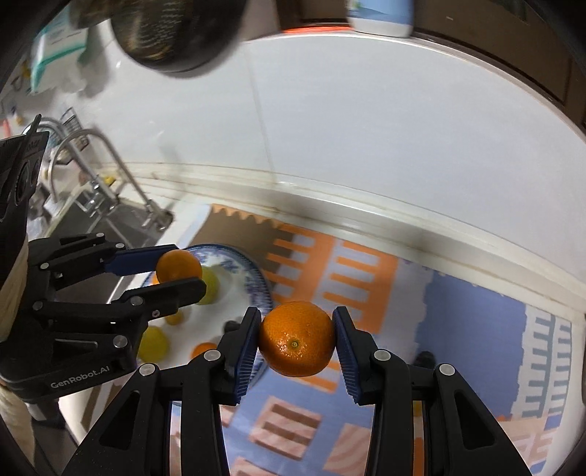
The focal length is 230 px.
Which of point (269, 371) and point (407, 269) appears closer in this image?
point (269, 371)

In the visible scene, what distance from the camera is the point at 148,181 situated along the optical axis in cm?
42.0

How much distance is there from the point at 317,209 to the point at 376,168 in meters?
0.104

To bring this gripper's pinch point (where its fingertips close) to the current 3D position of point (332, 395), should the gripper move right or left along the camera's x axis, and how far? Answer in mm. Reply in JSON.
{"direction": "right", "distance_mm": 36}

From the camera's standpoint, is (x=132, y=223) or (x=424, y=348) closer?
(x=424, y=348)

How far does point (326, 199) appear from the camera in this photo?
286 millimetres

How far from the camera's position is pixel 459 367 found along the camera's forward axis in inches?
7.31

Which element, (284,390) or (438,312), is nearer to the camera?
(284,390)

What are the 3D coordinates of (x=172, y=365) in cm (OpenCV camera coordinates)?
(-15.1, 13.9, 21.9)

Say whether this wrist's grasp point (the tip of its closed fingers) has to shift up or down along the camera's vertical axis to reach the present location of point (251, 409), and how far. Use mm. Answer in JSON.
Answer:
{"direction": "down", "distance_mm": 131}

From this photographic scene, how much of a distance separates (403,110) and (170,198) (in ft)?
1.418

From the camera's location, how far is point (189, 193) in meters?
0.396

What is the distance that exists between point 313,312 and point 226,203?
0.980 feet

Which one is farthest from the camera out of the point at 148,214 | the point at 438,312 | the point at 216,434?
the point at 148,214

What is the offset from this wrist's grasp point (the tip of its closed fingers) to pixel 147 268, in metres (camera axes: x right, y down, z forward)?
(-0.110, -0.024, 0.010)

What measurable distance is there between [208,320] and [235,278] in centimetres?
6.3

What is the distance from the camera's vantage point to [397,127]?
17.6cm

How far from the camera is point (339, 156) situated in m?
0.235

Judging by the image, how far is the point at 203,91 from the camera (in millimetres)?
213

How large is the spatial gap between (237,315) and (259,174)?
197 millimetres

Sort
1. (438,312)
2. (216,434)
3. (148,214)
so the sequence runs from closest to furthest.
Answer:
(216,434) → (438,312) → (148,214)

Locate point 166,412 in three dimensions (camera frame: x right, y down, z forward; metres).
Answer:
(-0.044, 0.054, 0.052)

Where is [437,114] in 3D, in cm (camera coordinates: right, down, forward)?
(12.6, -12.3, 14.5)

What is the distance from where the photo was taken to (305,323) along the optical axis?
97 mm

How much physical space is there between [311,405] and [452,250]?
0.255 metres

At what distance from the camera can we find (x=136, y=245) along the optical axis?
366 millimetres

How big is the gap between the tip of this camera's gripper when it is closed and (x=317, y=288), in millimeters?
137
